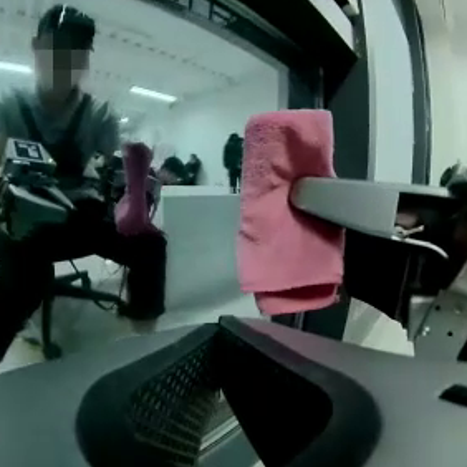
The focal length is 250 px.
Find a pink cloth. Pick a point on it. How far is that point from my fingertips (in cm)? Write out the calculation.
Where the fingertips would meet: pixel (235, 316), depth ≈ 11.0 cm
Pink cloth: pixel (288, 255), depth ≈ 15.6 cm
Ahead = object depth − fingertip depth = 15.6 − 11.0 = 4.6 cm
Right of the fingertips ≈ 3.8 cm
Down from the fingertips ≈ -1.8 cm
Straight-line distance = √(ahead² + right² + down²) = √(4.6² + 3.8² + (-1.8)²) = 6.2 cm
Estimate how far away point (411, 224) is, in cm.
11.6
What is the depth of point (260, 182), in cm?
16.6
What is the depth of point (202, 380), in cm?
9.0
